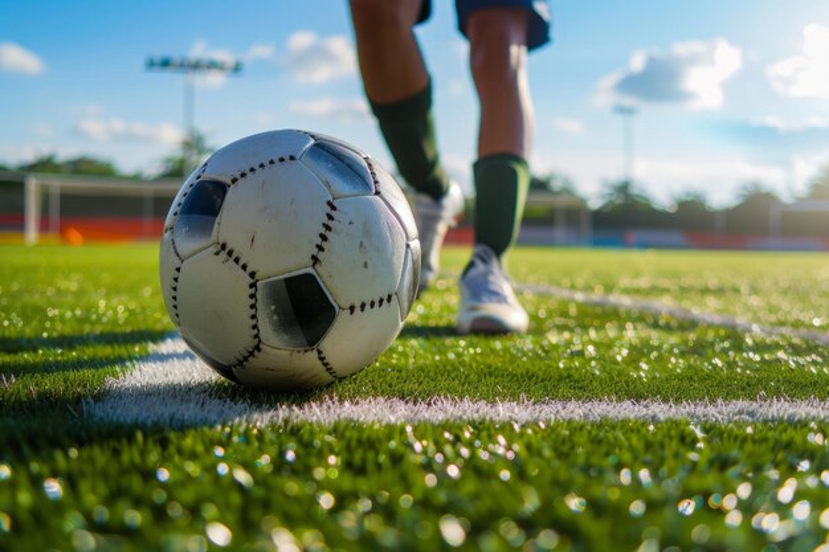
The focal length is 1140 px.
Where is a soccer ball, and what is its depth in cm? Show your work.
Pixel: (290, 260)
Endpoints: (184, 339), (393, 180)
Size in the image = sqrt((393 - 184)^2 + (339 - 180)^2) = 263 px
Real size: about 22.0 cm
Depth = focal length * real size / size in the image = 1140 * 22.0 / 263 = 95.4 cm
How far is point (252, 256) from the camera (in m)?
0.938
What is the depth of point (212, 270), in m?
0.945
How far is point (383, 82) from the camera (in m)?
1.291
